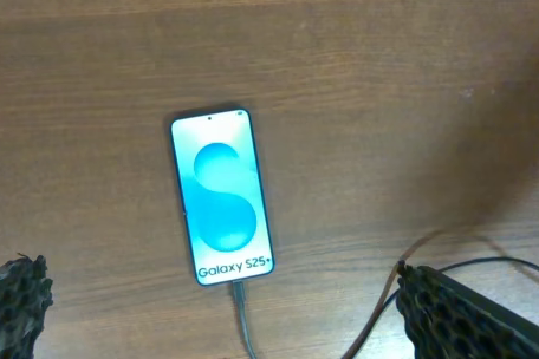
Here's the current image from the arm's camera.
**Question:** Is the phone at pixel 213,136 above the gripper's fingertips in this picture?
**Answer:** Yes.

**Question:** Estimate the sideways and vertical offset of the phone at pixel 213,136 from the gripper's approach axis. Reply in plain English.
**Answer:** Shift 16 mm to the left and 75 mm down.

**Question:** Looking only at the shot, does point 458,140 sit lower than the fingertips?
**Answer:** No.

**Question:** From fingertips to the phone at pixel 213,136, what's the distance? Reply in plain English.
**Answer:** About 264 mm straight-line.

